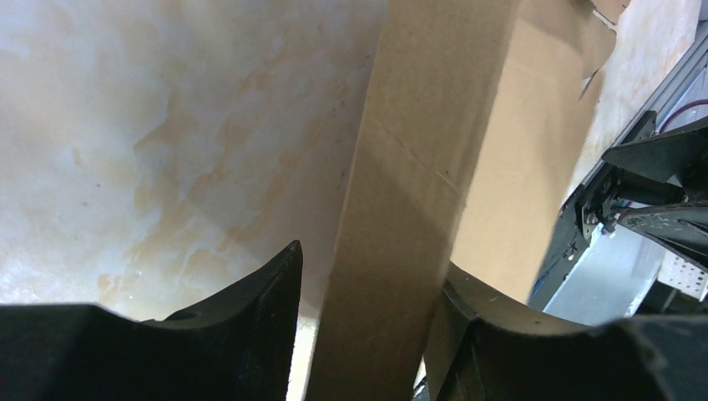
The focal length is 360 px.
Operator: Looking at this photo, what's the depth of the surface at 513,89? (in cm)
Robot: 27.2 cm
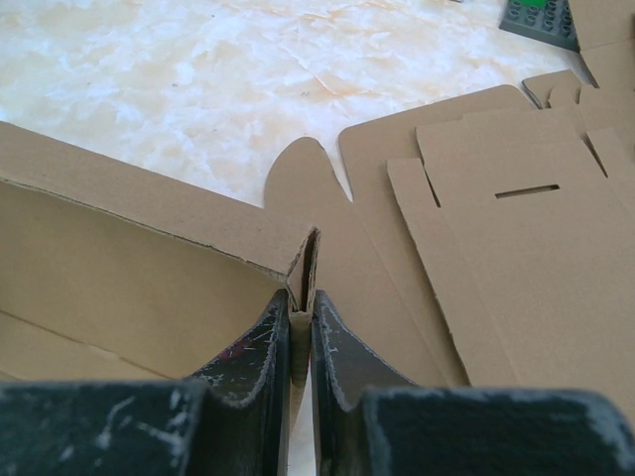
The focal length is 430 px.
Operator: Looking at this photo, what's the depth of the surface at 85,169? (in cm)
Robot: 14.0 cm
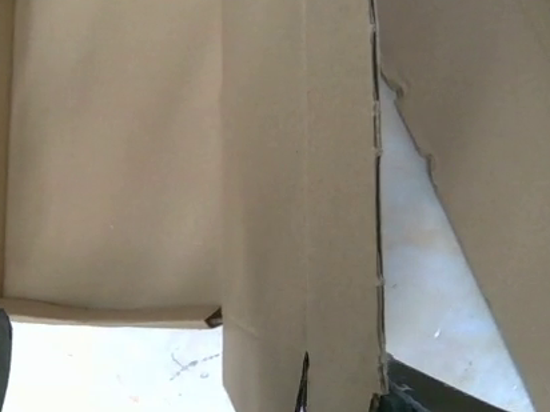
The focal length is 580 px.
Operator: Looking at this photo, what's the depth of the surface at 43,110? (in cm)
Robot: 31.1 cm
